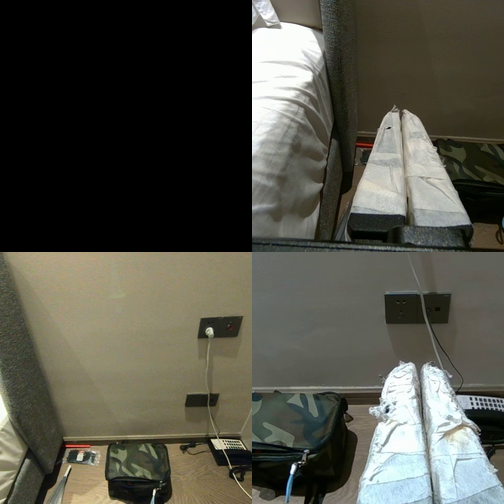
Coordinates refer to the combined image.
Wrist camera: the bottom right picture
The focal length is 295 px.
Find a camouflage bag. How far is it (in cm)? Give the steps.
Pixel: (275, 419)
Edges: (260, 486), (305, 393)
Size in pixels = √((305 - 260)² + (486 - 393)²) = 103 px
Real size ≈ 28.3 cm
Depth = focal length × real size / size in pixels = 295 × 28.3 / 103 = 81.1 cm
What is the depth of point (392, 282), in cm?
75.3
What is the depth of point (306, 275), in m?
0.741
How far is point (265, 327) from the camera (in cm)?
85.1
